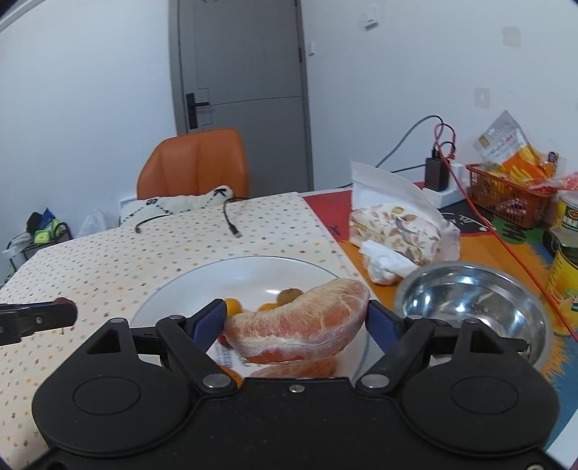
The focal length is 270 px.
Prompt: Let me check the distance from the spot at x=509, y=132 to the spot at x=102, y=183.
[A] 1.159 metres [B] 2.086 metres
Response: B

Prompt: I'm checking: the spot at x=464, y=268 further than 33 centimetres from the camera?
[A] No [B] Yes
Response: A

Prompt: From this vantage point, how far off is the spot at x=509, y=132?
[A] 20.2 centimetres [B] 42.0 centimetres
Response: B

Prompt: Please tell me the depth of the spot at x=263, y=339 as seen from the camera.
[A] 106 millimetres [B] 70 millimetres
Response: A

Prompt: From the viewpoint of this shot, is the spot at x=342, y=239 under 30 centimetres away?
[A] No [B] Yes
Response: A

